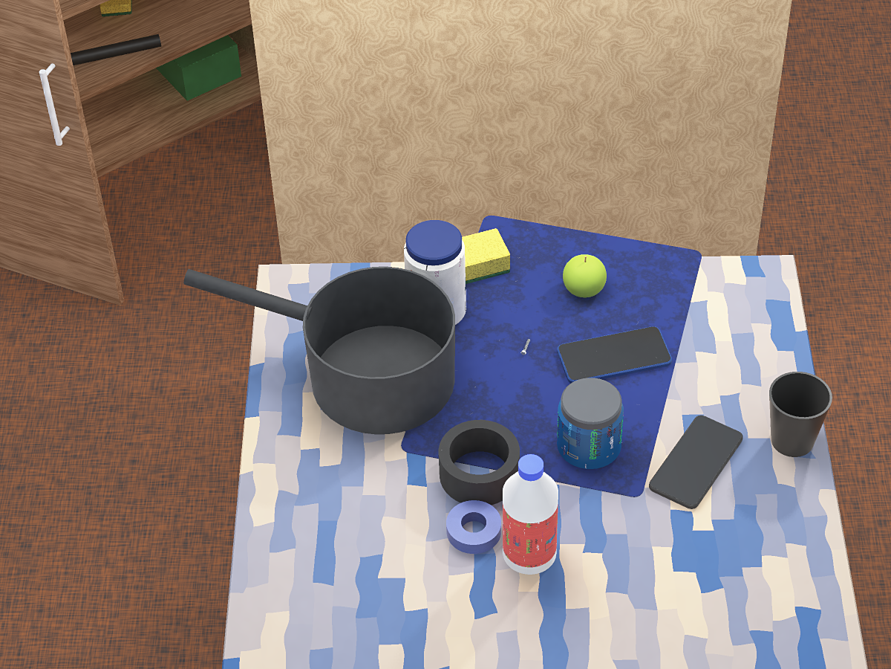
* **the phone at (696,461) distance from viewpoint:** 2.43 m
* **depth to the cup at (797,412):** 2.46 m
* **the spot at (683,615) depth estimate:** 2.28 m
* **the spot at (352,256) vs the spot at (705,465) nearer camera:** The spot at (705,465)
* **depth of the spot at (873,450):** 3.23 m
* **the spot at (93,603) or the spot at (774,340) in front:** The spot at (774,340)
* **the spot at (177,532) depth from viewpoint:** 3.15 m
